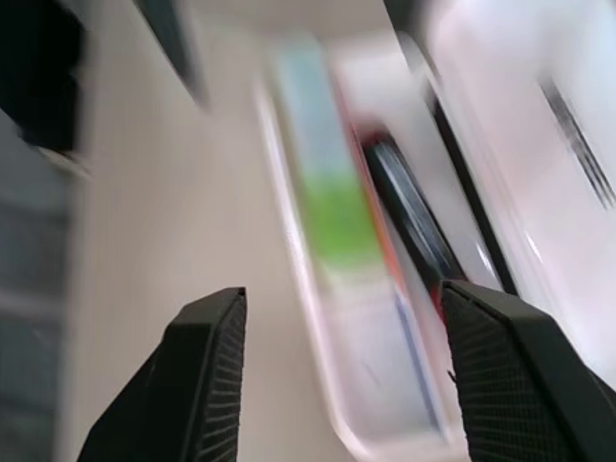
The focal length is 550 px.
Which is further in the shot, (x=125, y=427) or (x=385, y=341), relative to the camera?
(x=385, y=341)

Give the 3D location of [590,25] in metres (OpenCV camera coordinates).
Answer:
(0.100, -0.073, 0.198)

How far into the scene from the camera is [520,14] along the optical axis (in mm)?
229

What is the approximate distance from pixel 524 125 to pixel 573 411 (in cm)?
19.3

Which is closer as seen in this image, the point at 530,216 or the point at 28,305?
the point at 530,216

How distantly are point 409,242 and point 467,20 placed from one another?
10.9 cm

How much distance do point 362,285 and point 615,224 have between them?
10.0cm

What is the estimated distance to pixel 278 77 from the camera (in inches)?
11.78

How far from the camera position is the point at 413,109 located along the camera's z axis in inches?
11.14

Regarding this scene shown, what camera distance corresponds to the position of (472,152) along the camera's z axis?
257mm

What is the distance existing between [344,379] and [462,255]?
3.03 inches

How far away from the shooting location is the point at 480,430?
0.09m

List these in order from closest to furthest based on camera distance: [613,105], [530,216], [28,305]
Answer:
[613,105], [530,216], [28,305]

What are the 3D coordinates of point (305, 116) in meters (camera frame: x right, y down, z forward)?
(-0.001, -0.057, 0.278)

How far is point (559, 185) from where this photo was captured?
220 millimetres

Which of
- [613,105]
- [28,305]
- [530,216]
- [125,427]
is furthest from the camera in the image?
[28,305]

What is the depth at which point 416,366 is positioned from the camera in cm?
22.6

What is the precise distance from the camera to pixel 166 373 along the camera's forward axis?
0.230 ft

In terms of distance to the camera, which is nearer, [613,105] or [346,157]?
[613,105]

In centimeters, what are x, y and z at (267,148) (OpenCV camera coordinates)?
(-2.0, -4.2, 28.1)

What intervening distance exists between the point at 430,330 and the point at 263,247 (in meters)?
0.08

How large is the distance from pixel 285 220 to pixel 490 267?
0.10 meters

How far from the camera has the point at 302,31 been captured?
1.030 ft
